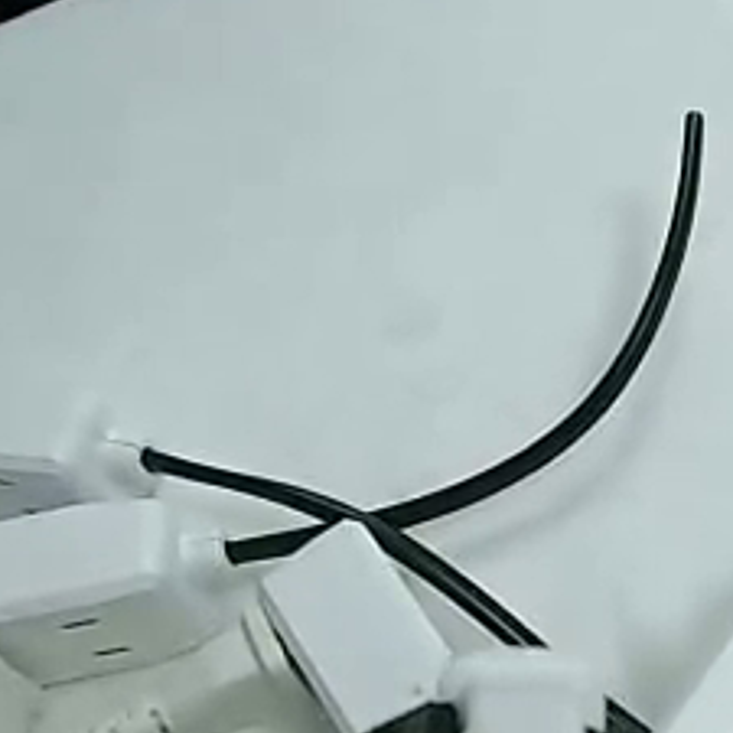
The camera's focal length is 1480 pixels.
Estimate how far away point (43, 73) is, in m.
0.372
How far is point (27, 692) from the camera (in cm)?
25.4
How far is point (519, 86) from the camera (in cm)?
32.0
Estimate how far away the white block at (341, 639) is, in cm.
22.1
